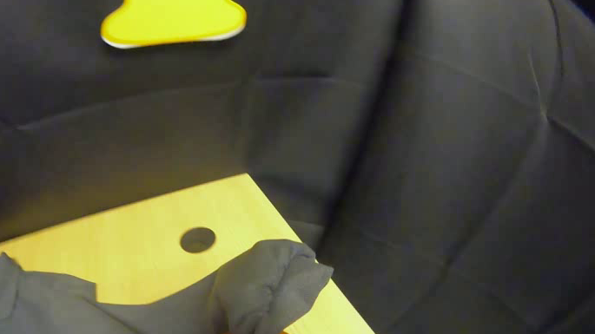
[request] Can you see whether the point at [114, 125] or the point at [270, 55] is farther from the camera?
[reply] The point at [270, 55]
[request] how far away is the point at [163, 203] from the camera in this shot
[reply] Roughly 315 mm
[request] Please verify whether the lens is less than 500 mm from the point at [263, 41]. (yes/no)
[reply] Yes
[request] Check whether the distance from the camera to the point at [106, 226] exceeds 700 mm. (yes/no)
[reply] No
[request] Distance between the point at [163, 203] and the point at [114, 125] please
[reply] Roughly 127 mm
[request] Depth of the point at [236, 62] from the viewer?
[reply] Roughly 292 mm
[request] Distance between the point at [270, 55] and the point at [263, 41] please
[reply] Roughly 23 mm
[request] depth of the point at [135, 118]
[reply] Roughly 275 mm
